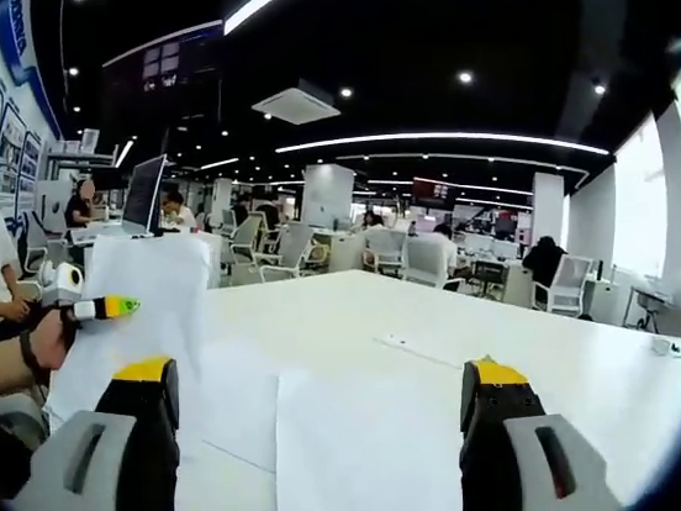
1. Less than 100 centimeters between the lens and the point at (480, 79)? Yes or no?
No
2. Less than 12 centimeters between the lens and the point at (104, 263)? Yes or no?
No
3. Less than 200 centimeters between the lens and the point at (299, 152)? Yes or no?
No
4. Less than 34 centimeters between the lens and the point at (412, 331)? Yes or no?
No
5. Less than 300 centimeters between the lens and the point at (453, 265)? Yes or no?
Yes
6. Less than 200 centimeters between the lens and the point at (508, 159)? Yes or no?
No
